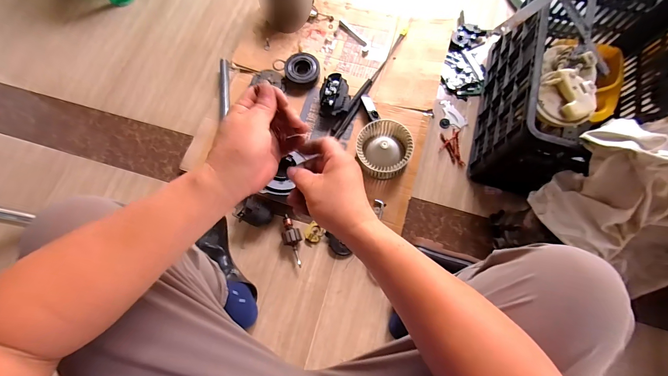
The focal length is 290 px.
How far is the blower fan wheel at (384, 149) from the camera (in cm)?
76.7
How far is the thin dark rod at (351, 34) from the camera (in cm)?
93.9
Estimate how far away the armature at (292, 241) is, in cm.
73.4
